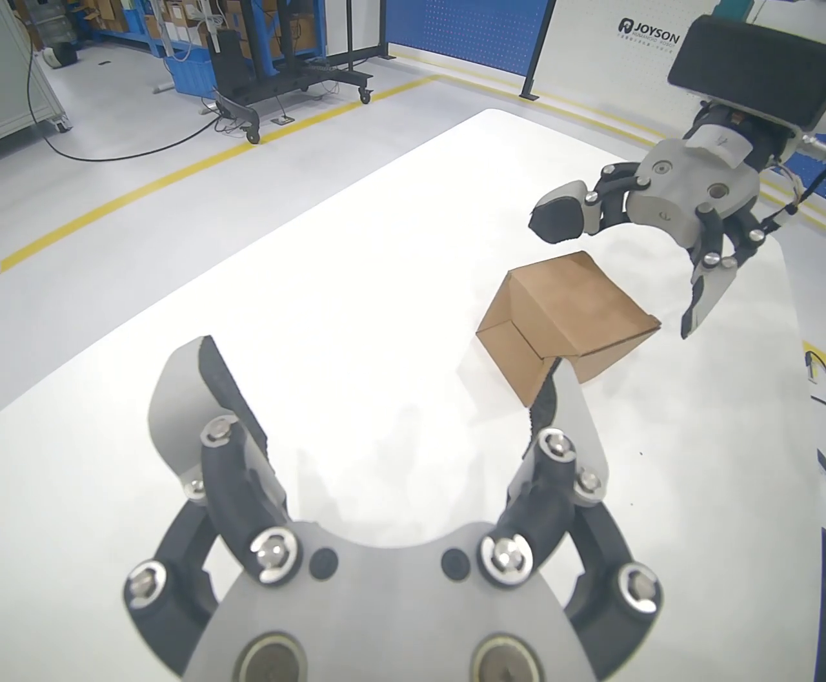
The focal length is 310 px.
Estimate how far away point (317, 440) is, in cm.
21.9
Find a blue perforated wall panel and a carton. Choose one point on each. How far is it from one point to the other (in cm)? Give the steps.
Blue perforated wall panel: at (464, 26), depth ≈ 242.8 cm
Carton: at (568, 310), depth ≈ 20.7 cm
Gap in the image plane ≈ 270.9 cm
Depth gap = 242.8 − 20.7 = 222.1 cm
Distance = √(gap in the image plane² + depth gap²) = √(270.9² + 222.1²) = 350.3 cm
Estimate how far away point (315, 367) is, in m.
0.254
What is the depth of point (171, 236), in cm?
126.7
